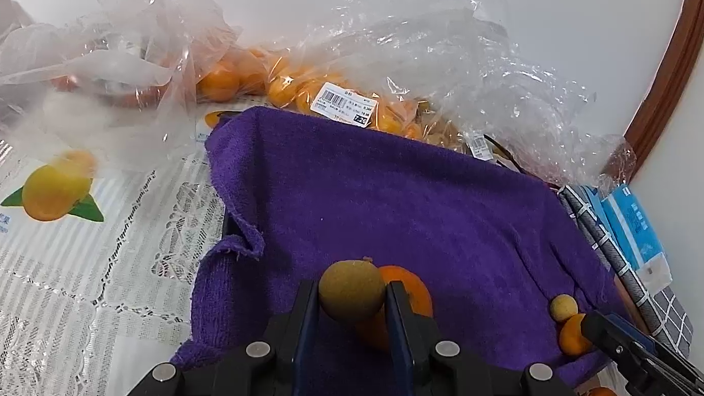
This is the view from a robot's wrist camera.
The answer for where the purple towel located at 315,193 is vertically in the image relative to the orange located at 371,331 is up.
Toward the orange located at 371,331, the small tan round fruit located at 351,287 needs a camera-frame move of 9 millimetres right, 26 millimetres down and 21 millimetres forward.
versus the purple towel located at 315,193, the small tan round fruit located at 351,287 in camera depth: closer
